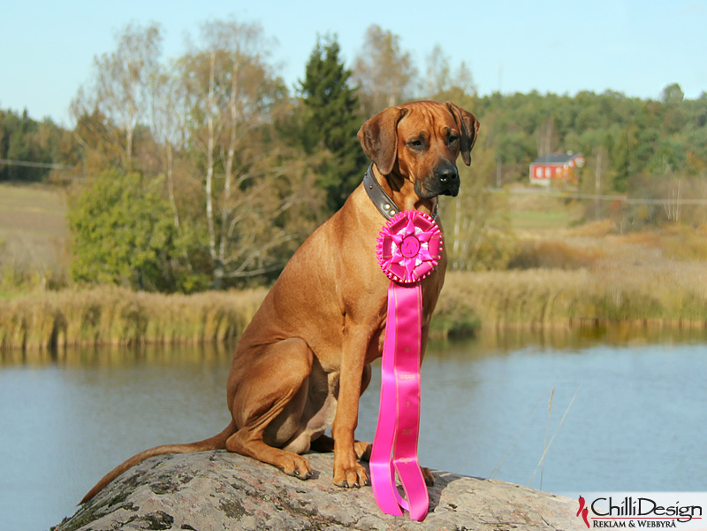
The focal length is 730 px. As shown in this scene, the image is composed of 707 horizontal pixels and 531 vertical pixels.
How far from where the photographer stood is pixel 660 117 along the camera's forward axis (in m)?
33.6

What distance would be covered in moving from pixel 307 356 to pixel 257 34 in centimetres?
2823

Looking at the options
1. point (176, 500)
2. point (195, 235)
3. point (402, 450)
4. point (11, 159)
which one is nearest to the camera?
point (176, 500)

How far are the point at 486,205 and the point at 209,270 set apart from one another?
44.4 feet

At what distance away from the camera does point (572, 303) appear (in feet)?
81.7

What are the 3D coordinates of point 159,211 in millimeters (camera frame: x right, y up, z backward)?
(-7322, 2051, -27375)

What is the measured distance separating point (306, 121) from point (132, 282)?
596 inches

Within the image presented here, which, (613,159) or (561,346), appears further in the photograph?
(613,159)

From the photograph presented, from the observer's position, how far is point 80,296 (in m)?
20.4

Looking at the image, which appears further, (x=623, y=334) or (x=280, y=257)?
(x=280, y=257)

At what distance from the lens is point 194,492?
12.6 feet

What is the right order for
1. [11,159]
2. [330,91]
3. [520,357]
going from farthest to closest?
[11,159]
[330,91]
[520,357]

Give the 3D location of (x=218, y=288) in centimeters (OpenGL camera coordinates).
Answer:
(-559, -97, -3006)

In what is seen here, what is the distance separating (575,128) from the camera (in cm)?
6309

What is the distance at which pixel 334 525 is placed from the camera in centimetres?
399

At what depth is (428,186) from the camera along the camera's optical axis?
4086 millimetres

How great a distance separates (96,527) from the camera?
137 inches

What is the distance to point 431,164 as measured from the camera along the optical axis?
407 centimetres

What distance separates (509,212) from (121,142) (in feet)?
62.7

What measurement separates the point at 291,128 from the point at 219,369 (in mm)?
22220

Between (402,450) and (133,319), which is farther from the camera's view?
(133,319)

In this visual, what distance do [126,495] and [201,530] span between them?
499mm

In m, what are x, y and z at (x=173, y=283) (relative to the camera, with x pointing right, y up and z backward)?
(-7.17, -0.72, -28.91)
